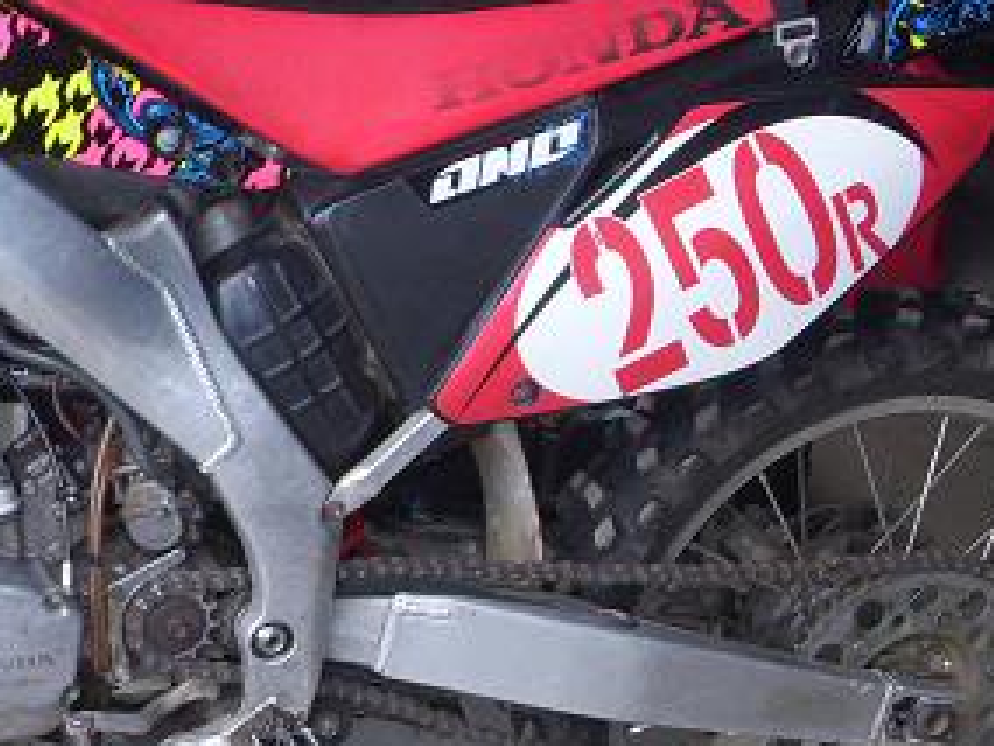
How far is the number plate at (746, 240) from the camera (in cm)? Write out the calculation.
Opposite edges: (523, 369), (926, 159)
Real size ~ 35.2 cm
Apparent size = sqrt((926 - 523)**2 + (369 - 159)**2) = 454 px
Focal length ~ 3010 px
Distance from the camera = focal length * real size / apparent size = 3010 * 35.2 / 454 = 233.4 cm
